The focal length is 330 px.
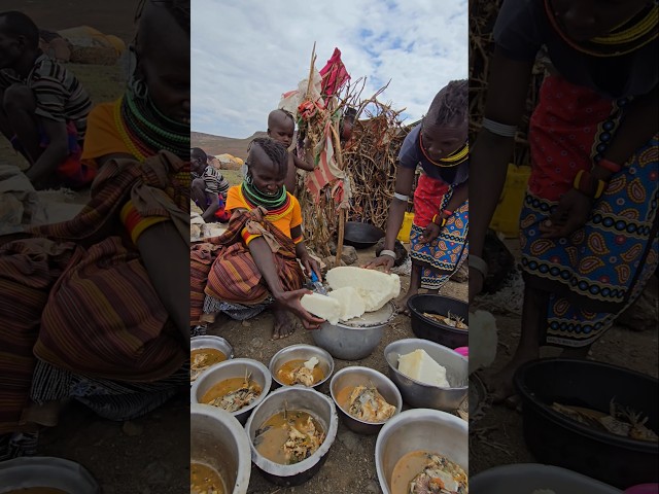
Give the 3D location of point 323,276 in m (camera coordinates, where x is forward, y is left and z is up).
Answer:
(1.64, 0.03, -0.15)

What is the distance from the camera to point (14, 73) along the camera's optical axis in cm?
64

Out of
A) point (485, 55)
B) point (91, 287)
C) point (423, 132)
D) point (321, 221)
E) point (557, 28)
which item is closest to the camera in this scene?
point (557, 28)

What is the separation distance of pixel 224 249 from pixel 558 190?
1.31 meters

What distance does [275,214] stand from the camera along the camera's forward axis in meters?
1.56

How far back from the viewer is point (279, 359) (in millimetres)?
1124

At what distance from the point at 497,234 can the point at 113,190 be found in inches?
27.2

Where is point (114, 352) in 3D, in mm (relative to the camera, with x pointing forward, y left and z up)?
(720, 467, -230)

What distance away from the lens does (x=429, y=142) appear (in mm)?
1234

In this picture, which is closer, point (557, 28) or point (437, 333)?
point (557, 28)

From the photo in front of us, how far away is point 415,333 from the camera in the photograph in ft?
3.99

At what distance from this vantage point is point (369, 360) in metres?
1.25

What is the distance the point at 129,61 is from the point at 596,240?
2.57 feet

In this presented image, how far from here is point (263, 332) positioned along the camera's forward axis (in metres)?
1.18

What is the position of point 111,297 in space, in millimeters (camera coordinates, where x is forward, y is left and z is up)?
(687, 452, -106)

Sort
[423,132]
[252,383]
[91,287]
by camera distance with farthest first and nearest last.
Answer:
[423,132]
[252,383]
[91,287]

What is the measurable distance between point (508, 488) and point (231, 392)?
73 centimetres

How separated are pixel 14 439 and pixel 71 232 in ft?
2.07

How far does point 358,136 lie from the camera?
181cm

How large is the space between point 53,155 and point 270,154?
792 mm

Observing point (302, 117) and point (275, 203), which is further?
point (275, 203)

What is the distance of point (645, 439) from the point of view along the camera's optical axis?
0.41 meters

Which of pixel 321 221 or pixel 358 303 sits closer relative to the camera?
pixel 358 303
